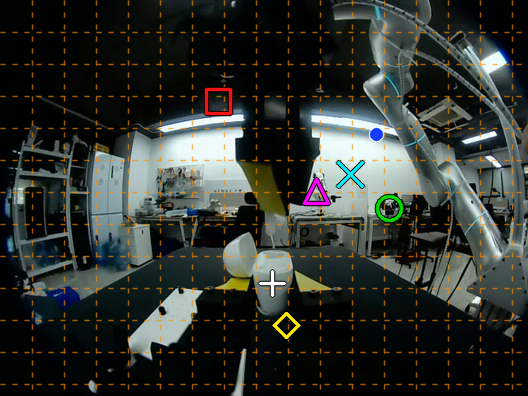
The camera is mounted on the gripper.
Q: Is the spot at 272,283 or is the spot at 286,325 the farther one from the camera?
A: The spot at 286,325
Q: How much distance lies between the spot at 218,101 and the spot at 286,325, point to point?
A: 3.51 meters
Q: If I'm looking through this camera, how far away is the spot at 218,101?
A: 2.73 meters
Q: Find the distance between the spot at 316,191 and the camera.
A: 2.75 meters
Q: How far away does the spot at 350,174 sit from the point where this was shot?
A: 3.13 meters
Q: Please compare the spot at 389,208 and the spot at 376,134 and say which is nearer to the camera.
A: The spot at 389,208
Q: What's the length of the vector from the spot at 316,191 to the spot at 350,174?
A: 0.95 meters
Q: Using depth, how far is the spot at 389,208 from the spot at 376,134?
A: 1.84 meters
